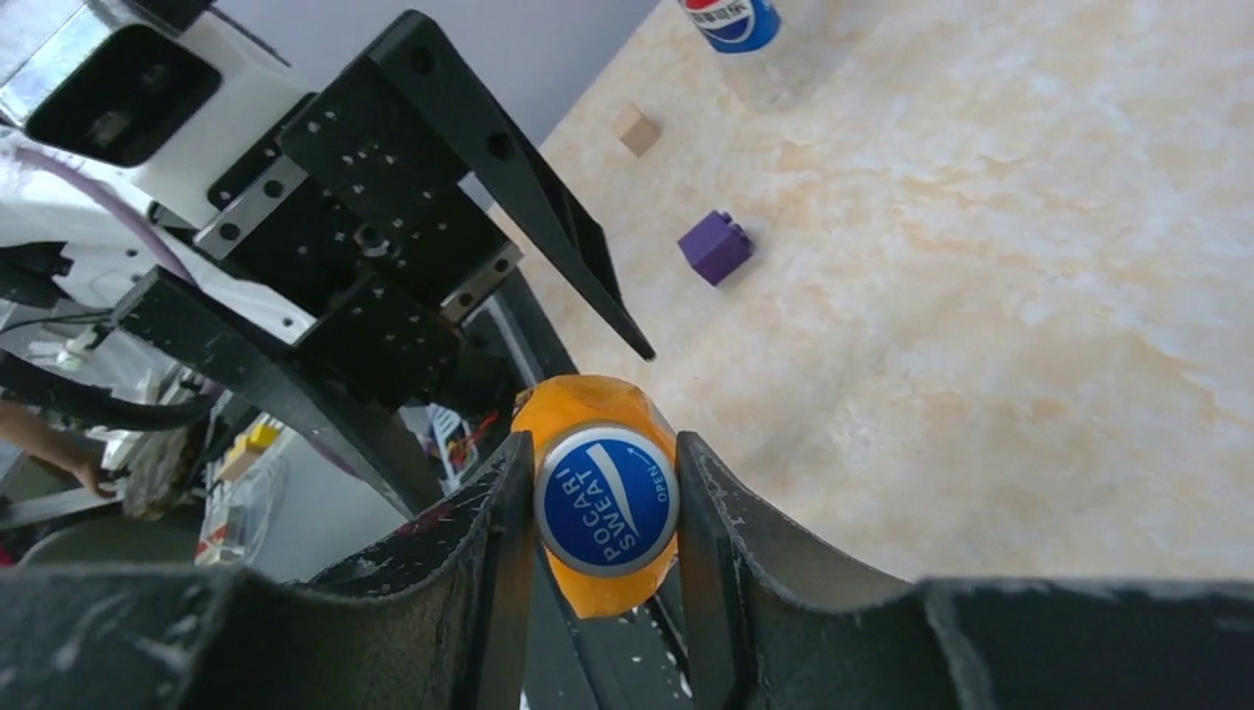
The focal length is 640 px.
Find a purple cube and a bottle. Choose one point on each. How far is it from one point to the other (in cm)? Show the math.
Purple cube: at (716, 244), depth ≈ 45.8 cm
Bottle: at (602, 437), depth ≈ 12.7 cm
Gap in the image plane ≈ 11.9 cm
Depth gap = 45.8 − 12.7 = 33.1 cm
Straight-line distance = √(gap in the image plane² + depth gap²) = √(11.9² + 33.1²) = 35.2 cm
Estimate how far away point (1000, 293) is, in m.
0.35
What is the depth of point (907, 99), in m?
0.44
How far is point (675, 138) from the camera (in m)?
0.59
